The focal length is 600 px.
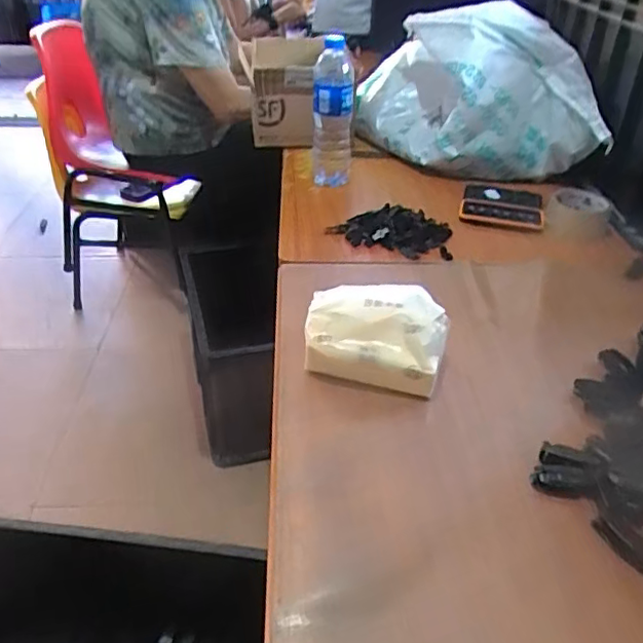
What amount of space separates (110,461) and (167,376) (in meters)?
0.247

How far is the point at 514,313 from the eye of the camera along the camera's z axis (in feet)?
2.474

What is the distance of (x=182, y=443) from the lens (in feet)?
4.590

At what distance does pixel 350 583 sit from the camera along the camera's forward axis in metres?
0.446

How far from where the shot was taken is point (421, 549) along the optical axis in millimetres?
471

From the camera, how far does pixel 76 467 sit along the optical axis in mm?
1490

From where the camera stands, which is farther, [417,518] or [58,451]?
[58,451]

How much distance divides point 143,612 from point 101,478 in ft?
1.630

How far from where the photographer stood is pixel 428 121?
124.3 cm

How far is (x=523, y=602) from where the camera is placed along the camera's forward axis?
0.441 meters

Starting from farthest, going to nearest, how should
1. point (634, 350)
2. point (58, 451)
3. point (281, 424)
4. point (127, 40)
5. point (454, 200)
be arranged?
point (58, 451) > point (127, 40) > point (454, 200) > point (634, 350) > point (281, 424)

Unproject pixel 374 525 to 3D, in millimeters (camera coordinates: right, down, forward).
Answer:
(43, 164, 483)

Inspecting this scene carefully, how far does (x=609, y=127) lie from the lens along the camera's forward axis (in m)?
1.019

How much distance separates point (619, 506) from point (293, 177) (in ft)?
2.620

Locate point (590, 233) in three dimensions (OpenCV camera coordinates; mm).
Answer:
(426, -139, 954)

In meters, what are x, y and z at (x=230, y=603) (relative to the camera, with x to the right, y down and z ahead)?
(-0.157, 0.486, 1.036)

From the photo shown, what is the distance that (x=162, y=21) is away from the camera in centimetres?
137.0

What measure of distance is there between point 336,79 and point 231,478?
843 millimetres

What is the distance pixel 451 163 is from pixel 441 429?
0.723m

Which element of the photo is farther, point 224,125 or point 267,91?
point 224,125

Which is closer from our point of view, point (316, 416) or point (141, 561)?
point (316, 416)

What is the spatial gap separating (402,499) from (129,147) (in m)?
1.269

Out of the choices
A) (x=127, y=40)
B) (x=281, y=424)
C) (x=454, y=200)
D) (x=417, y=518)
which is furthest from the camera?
(x=127, y=40)
